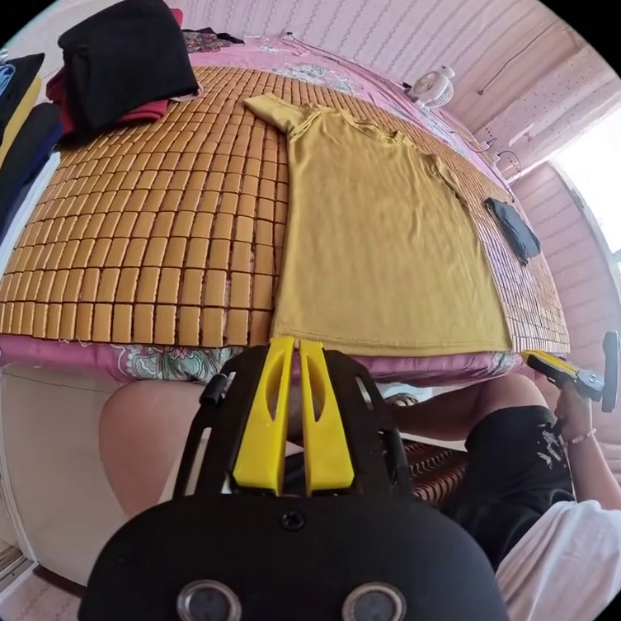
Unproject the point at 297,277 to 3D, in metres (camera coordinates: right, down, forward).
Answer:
(-0.013, -0.034, 0.240)

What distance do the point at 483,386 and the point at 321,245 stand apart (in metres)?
0.45

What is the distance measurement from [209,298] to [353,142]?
42.0cm

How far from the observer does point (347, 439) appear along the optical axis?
0.223 feet

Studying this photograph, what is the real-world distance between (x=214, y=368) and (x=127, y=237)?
0.555 ft

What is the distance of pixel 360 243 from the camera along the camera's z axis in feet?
0.96

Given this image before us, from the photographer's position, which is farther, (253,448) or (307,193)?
(307,193)

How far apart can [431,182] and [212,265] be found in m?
0.51

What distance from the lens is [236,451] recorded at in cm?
6.1

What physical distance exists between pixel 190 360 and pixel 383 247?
0.27 meters

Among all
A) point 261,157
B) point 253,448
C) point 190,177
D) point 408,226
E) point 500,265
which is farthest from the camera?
point 500,265

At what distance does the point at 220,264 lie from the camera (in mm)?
214

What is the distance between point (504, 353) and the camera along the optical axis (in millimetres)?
370

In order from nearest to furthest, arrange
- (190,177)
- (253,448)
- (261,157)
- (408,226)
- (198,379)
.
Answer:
(253,448)
(198,379)
(190,177)
(261,157)
(408,226)

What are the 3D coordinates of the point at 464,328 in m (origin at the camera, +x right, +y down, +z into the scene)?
(0.240, 0.022, 0.317)

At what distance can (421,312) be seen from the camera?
0.29 meters

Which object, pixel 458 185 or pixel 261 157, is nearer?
pixel 261 157

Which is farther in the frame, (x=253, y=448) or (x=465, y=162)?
(x=465, y=162)

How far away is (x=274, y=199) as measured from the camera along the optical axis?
0.894ft

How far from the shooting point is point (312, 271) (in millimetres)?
250

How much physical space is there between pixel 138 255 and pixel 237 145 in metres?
0.22

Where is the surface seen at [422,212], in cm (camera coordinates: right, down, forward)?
(20.4, -18.3, 38.3)

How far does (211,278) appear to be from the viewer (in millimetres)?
206
